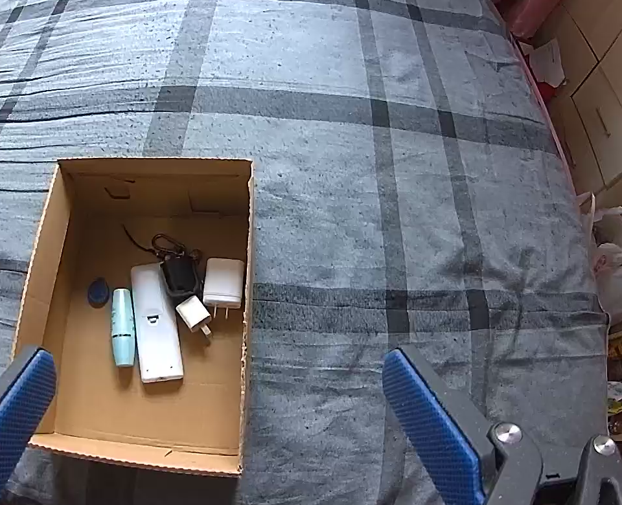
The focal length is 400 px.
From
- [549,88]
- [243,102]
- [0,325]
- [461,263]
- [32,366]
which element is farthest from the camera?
[549,88]

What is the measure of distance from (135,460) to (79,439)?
0.128 metres

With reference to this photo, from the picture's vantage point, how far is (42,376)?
0.096m

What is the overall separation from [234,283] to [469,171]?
15.31 inches

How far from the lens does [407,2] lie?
710 mm

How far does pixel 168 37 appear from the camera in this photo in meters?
0.586

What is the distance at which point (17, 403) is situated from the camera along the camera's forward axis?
8.0 cm

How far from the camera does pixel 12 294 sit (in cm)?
39.7

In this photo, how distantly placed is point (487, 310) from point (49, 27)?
0.898 meters

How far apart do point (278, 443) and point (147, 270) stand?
0.243 metres

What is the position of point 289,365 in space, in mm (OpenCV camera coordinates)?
(-21, 125, 432)

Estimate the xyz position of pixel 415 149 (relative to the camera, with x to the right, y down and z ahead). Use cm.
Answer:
(16.0, -14.8, 56.9)

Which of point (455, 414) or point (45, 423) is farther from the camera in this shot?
point (45, 423)

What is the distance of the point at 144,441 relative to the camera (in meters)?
0.371

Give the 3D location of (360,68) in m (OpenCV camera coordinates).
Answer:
(0.094, -0.301, 0.615)

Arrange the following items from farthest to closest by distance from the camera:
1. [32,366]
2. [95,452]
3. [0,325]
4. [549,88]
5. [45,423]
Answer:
[549,88], [0,325], [45,423], [95,452], [32,366]

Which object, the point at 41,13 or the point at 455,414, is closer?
the point at 455,414

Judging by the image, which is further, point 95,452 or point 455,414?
point 95,452

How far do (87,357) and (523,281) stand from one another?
572mm

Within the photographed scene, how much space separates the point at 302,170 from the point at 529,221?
35.7 centimetres

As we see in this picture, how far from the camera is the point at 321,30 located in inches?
25.12

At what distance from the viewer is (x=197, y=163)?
386 millimetres

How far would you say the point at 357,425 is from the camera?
1.370 ft
